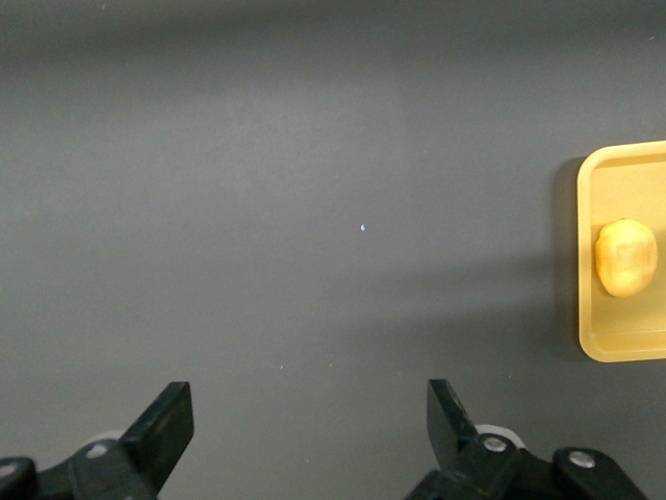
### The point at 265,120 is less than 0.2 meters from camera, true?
Nope.

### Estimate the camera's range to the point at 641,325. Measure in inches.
20.4 inches.

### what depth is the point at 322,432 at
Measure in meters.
0.569 meters.

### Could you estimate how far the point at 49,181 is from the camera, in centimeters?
53.4 centimeters.

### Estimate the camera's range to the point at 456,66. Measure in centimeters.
48.7 centimeters.

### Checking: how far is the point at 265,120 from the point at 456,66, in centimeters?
24.3 centimeters.

